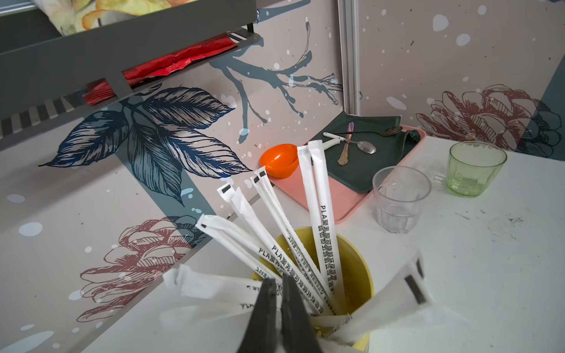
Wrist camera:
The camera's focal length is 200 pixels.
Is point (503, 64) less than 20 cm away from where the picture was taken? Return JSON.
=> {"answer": false}
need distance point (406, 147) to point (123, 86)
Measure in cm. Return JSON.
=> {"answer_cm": 57.5}
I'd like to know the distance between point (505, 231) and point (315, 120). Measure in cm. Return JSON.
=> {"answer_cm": 50.0}
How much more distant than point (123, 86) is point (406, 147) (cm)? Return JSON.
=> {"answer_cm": 30.6}
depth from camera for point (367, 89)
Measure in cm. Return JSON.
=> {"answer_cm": 66.2}
